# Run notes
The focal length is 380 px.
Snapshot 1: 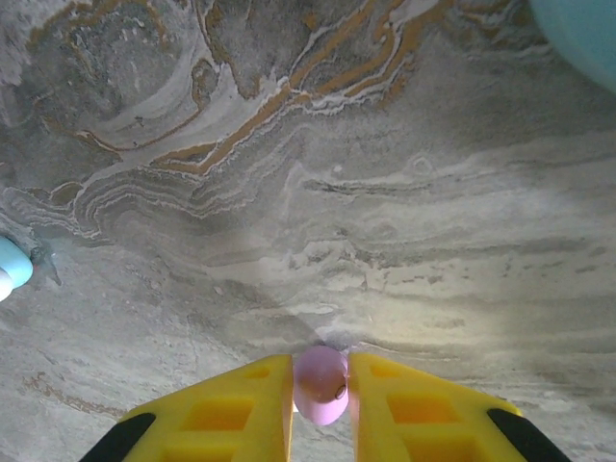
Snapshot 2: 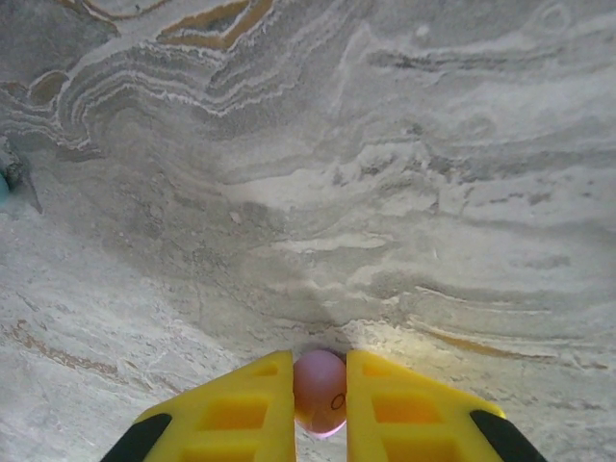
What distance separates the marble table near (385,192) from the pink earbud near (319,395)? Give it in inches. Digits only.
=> 2
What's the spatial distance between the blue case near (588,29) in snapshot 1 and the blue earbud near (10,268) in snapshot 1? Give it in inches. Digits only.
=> 7
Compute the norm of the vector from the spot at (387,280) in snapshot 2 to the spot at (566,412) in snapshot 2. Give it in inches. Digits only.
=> 2
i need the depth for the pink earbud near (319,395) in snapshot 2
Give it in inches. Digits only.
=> 3
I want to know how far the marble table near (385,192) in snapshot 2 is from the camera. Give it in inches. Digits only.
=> 3
